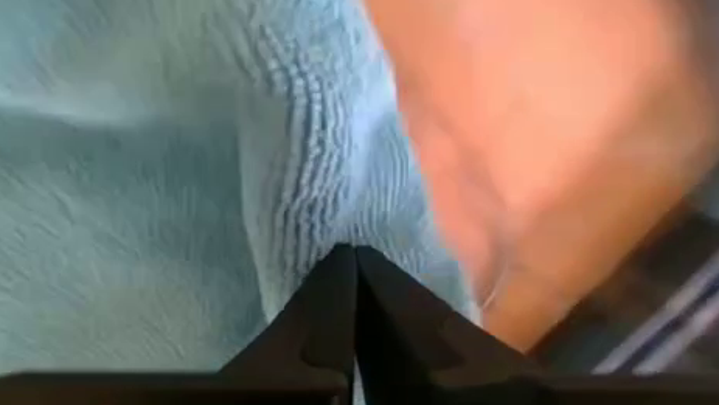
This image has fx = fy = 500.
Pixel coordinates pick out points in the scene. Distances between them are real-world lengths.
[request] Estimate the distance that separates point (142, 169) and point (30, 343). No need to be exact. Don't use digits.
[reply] six centimetres
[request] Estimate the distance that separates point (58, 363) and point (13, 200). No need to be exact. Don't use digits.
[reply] five centimetres
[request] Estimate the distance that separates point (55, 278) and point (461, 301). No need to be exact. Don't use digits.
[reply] eleven centimetres
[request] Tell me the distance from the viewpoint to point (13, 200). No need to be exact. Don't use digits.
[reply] eleven centimetres
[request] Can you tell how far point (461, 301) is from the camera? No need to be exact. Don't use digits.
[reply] fourteen centimetres
